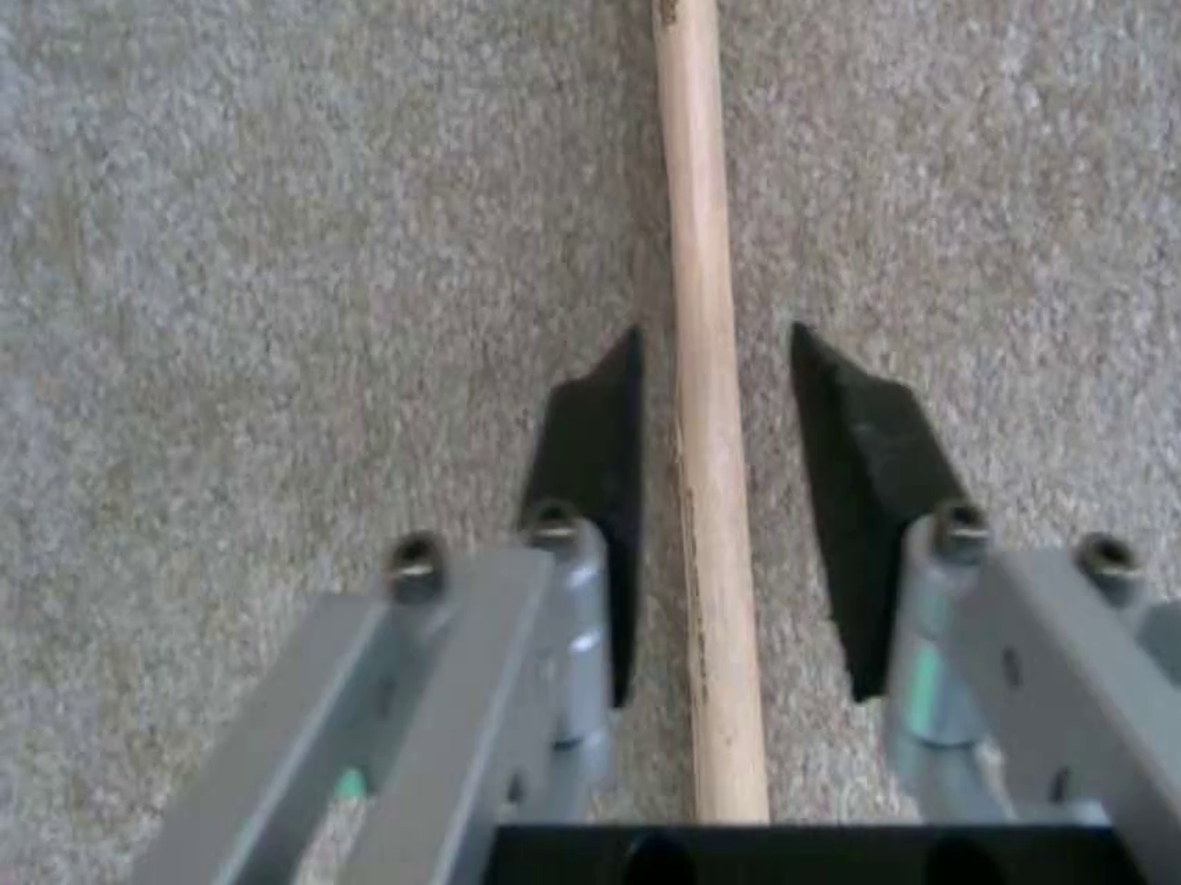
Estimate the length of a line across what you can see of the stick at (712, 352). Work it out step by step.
Real size ≈ 1.3 cm
Edges: (676, 355), (735, 351)
Size in pixels = √((735 - 676)² + (355 - 351)²) = 59 px
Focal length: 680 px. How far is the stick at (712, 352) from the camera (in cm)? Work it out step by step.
Distance from the camera = focal length × real size / size in pixels = 680 × 1.3 / 59 = 15.0 cm
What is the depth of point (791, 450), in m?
0.155
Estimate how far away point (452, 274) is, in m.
0.153
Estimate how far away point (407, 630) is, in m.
0.077
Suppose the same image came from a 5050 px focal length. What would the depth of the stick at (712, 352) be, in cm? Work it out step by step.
Distance from the camera = focal length × real size / size in pixels = 5050 × 1.3 / 59 = 111.3 cm
